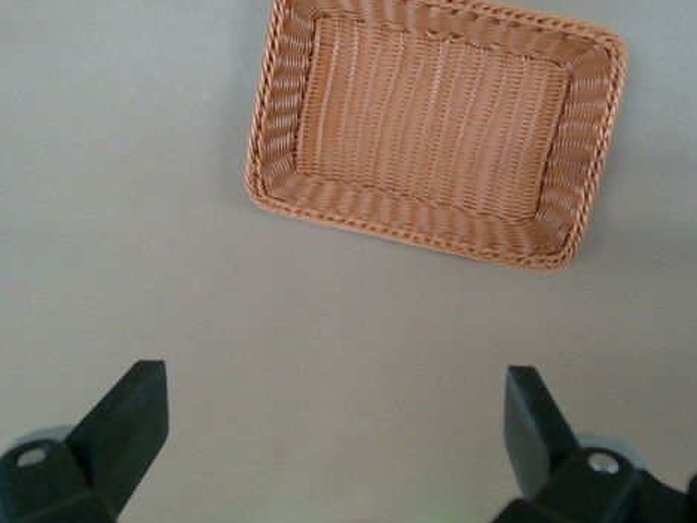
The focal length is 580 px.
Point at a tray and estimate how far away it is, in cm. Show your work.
Pixel: (430, 118)
Opposite edges: (261, 79), (604, 157)
Size in the image = √((604 − 261)² + (157 − 79)²) = 352 px
True size ≈ 34.2 cm
Distance = focal length × true size ÷ size in the image = 580 × 34.2 ÷ 352 = 56.4 cm
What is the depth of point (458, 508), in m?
0.692
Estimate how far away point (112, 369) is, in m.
0.683
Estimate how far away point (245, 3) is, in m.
0.611
